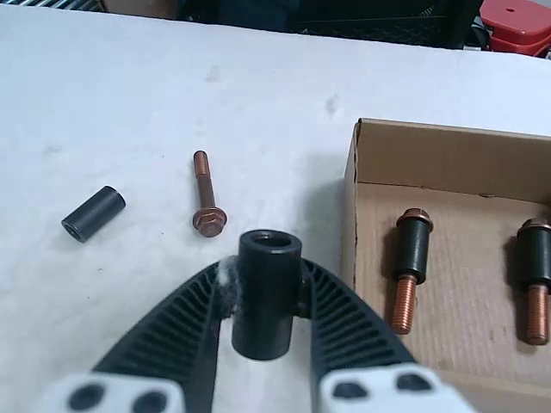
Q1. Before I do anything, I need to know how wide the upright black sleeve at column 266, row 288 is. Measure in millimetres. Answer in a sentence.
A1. The upright black sleeve at column 266, row 288 is roughly 20 mm across.

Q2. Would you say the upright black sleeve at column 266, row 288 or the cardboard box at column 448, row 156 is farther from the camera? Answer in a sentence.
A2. Between the upright black sleeve at column 266, row 288 and the cardboard box at column 448, row 156, the more distant from the lens is the cardboard box.

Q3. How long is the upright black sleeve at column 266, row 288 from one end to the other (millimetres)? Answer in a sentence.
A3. The overall length of the upright black sleeve at column 266, row 288 works out to 41 mm.

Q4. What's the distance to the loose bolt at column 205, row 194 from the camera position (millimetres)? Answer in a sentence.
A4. From the lens, the loose bolt at column 205, row 194 is about 254 mm away.

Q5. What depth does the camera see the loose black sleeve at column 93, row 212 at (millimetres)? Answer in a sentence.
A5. The scene depth at the loose black sleeve at column 93, row 212 is 235 mm.

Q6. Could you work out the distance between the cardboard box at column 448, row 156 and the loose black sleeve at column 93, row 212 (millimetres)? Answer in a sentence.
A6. The loose black sleeve at column 93, row 212 lies at a distance from the cardboard box at column 448, row 156 of about 218 mm.

